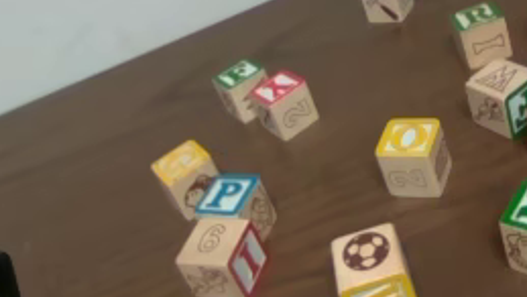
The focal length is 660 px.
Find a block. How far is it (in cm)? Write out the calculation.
Position in the image: (373, 277)
Edges: (336, 290), (408, 268)
Size in pixels = √((408 - 336)² + (290 - 268)²) = 75 px
Actual size ≈ 3.2 cm
Distance from the camera = focal length · actual size / size in pixels = 660 · 3.2 / 75 = 28.2 cm
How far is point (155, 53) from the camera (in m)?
0.61
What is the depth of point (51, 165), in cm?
50.2
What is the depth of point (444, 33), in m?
0.48
